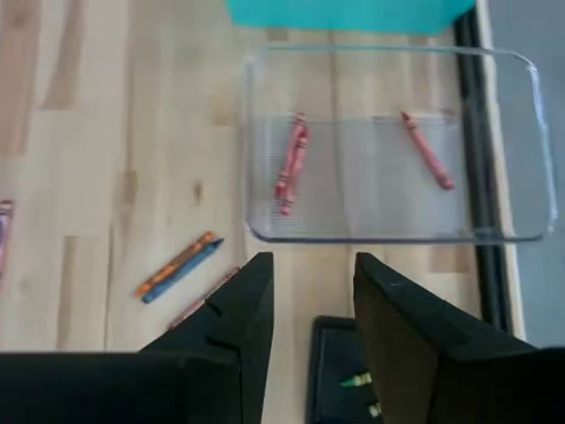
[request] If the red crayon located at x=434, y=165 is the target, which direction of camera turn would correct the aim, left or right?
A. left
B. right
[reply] B. right
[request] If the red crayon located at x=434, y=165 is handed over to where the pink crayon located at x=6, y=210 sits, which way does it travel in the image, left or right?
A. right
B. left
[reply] B. left
